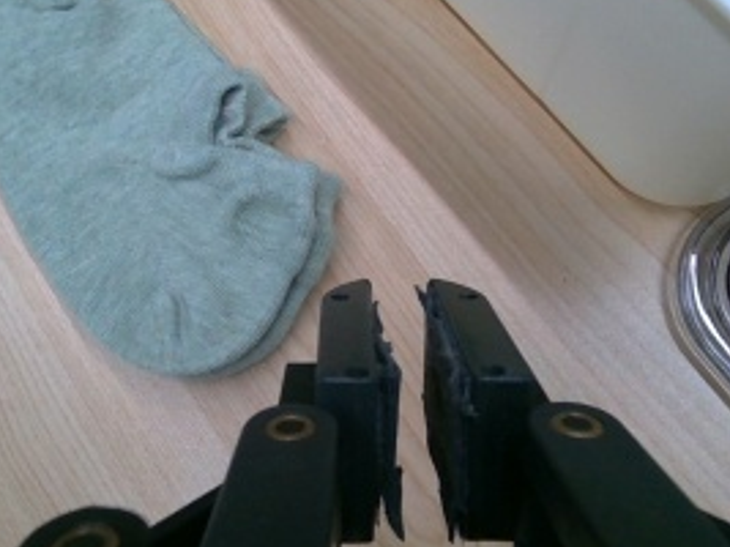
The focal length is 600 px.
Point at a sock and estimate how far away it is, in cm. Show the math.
Pixel: (173, 220)
Edge pixels: (23, 237), (244, 71)
Apparent size = sqrt((244 - 23)^2 + (237 - 71)^2) = 276 px
True size: about 8.7 cm
Distance = focal length * true size / apparent size = 600 * 8.7 / 276 = 18.9 cm
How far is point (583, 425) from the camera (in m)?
0.06
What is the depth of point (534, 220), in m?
0.18
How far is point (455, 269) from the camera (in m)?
0.17
